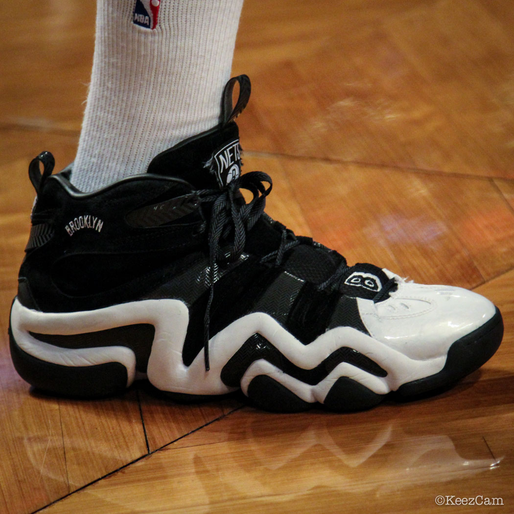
The black outsole located at (264, 384) lies at roughly 65.6 cm from the camera.
The width of the tongue tag located at (240, 102) is 1.7 cm.
The physical length of the black and white sneaker located at (221, 295) comes to roughly 32.0 cm.
A straight line from the tongue tag located at (240, 102) to the white patent leather toe cap located at (425, 317) would be 19.0 cm long.
